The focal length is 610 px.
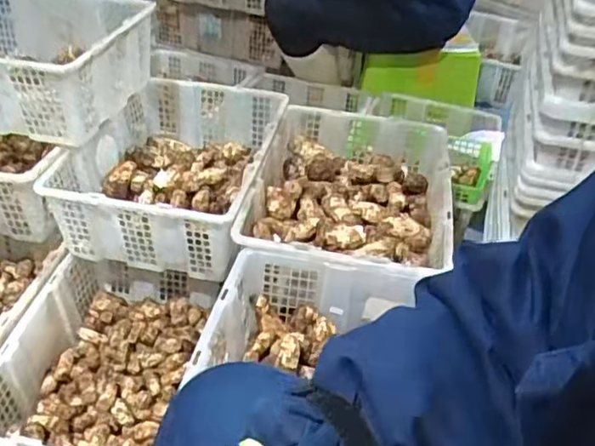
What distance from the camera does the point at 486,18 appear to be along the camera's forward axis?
211.4 centimetres

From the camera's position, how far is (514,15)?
218.4cm

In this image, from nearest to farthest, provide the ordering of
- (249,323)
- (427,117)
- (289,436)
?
(289,436), (249,323), (427,117)

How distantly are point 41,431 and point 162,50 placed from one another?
39.66 inches

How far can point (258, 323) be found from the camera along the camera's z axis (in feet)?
3.187

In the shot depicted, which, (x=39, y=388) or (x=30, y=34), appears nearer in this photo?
(x=39, y=388)

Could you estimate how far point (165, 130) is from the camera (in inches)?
51.32

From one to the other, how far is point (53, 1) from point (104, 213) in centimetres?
43.3

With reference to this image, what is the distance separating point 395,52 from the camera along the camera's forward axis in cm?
155.2

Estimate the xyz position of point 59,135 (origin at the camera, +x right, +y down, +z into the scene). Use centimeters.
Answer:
(-40.2, -14.7, 103.8)

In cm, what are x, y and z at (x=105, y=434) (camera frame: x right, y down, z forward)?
(-30.0, 33.1, 95.9)

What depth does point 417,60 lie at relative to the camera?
1614 mm

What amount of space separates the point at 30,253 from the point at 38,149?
0.694 ft

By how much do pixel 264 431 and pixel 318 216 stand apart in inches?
28.86

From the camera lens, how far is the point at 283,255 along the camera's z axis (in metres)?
0.932

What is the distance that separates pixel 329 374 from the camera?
1.224 feet

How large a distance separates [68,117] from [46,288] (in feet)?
0.933

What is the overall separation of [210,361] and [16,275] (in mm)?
595

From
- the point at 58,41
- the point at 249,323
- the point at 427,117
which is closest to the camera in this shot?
the point at 249,323

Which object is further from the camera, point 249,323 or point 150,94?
point 150,94

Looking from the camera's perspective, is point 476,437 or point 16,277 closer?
point 476,437

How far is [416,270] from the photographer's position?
918 mm

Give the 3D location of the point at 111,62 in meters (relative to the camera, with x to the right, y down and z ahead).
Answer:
(-0.314, -0.271, 1.037)
